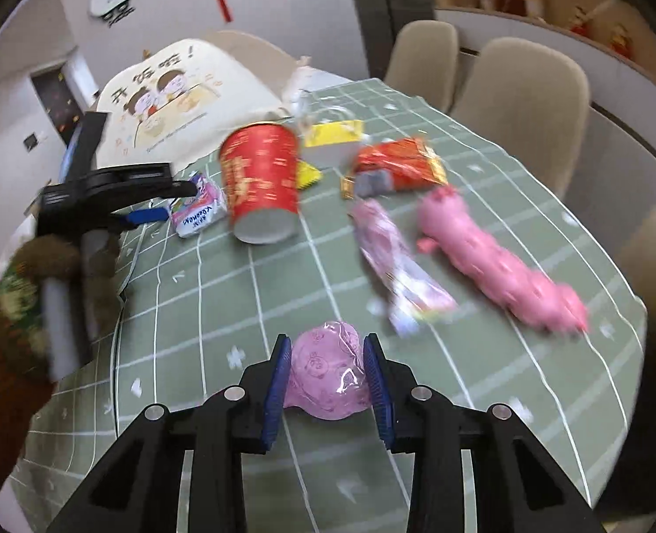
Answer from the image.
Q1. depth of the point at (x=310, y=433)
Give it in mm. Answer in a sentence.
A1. The point at (x=310, y=433) lies at roughly 127 mm from the camera.

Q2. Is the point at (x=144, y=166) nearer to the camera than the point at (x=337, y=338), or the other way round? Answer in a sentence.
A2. Between the point at (x=337, y=338) and the point at (x=144, y=166), the one more in the foreground is the point at (x=337, y=338).

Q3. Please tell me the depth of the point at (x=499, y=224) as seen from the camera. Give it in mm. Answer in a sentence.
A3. The distance from the camera to the point at (x=499, y=224) is 183 mm.

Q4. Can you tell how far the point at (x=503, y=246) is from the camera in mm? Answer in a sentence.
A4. Relative to the camera, the point at (x=503, y=246) sits at a depth of 171 mm.

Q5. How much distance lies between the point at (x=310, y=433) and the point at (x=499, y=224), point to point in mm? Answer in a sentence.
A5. The point at (x=310, y=433) and the point at (x=499, y=224) are 199 mm apart.

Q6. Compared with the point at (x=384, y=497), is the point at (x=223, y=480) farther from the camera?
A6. No

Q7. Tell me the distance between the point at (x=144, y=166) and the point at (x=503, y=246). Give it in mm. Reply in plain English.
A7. Straight-line distance, the point at (x=144, y=166) to the point at (x=503, y=246): 286 mm.

